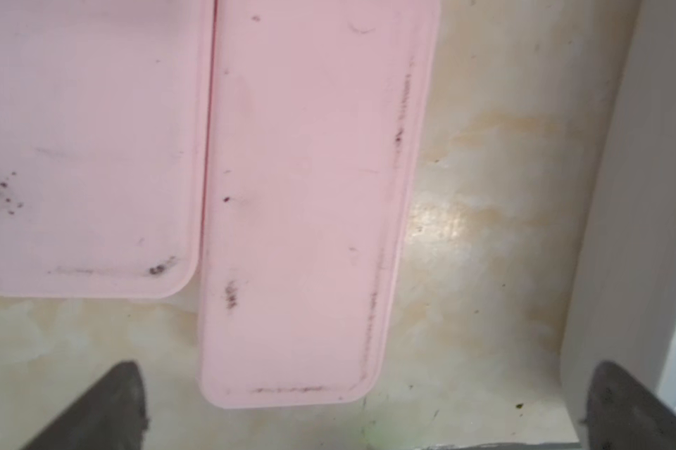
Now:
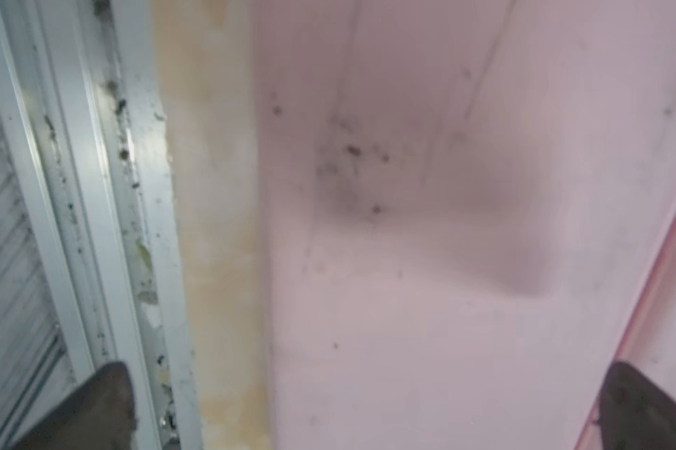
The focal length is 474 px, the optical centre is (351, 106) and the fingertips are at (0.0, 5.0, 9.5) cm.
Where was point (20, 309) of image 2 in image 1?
out of view
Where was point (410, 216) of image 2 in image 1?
out of view
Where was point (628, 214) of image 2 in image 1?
out of view
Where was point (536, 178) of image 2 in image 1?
out of view
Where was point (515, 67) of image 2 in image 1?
out of view
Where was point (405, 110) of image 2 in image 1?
out of view
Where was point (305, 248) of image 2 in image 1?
out of view
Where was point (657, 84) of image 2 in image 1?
out of view
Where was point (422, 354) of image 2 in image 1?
[57, 41]
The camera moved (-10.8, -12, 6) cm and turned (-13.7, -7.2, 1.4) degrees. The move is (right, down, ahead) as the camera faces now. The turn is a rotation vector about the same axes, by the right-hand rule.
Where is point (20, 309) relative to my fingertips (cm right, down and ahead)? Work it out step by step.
Same point in image 1: out of view, so can't triangulate
Depth ≈ 18.5 cm
Right of the camera ≈ -13.0 cm
Down from the camera ≈ 7.4 cm
From the fingertips = (right, down, depth) − fingertips = (-13.0, 7.4, 18.5) − (0.0, 5.0, 9.5) = (-13.0, 2.4, 9.0) cm
If I closed now, would that point be between the fingertips? no
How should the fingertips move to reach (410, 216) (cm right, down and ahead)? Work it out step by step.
Same point in image 1: out of view, so can't triangulate
Depth ≈ 10.2 cm
Right of the camera ≈ 1.3 cm
Down from the camera ≈ 2.2 cm
From the fingertips = (right, down, depth) − fingertips = (1.3, 2.2, 10.2) − (0.0, 5.0, 9.5) = (1.3, -2.8, 0.7) cm
If I closed now, would that point be between the fingertips? no
